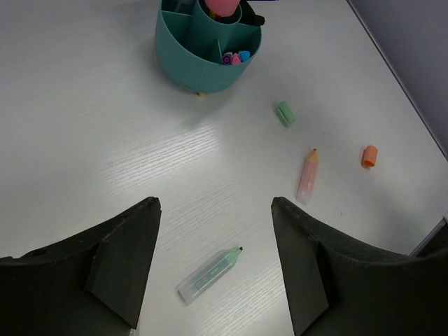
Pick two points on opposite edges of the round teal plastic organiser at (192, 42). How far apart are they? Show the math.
True size: about 14.3 cm
Edge pixels: (155, 40), (255, 54)
Apparent size = sqrt((255 - 155)^2 + (54 - 40)^2) = 101 px
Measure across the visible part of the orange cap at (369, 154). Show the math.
True size: about 4.5 cm
Edge pixels: (367, 167), (372, 145)
Apparent size = sqrt((372 - 367)^2 + (167 - 145)^2) = 23 px
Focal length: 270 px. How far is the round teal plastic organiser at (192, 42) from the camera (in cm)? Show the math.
Depth = focal length * true size / apparent size = 270 * 14.3 / 101 = 38.2 cm
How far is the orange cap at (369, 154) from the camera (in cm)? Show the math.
Depth = focal length * true size / apparent size = 270 * 4.5 / 23 = 52.8 cm
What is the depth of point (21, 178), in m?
0.320
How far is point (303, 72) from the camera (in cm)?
54.6
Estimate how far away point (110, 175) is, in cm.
35.8
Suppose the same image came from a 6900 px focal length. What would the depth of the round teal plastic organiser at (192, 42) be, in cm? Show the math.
Depth = focal length * true size / apparent size = 6900 * 14.3 / 101 = 976.9 cm
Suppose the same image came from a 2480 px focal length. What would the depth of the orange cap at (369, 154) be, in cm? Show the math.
Depth = focal length * true size / apparent size = 2480 * 4.5 / 23 = 485.2 cm
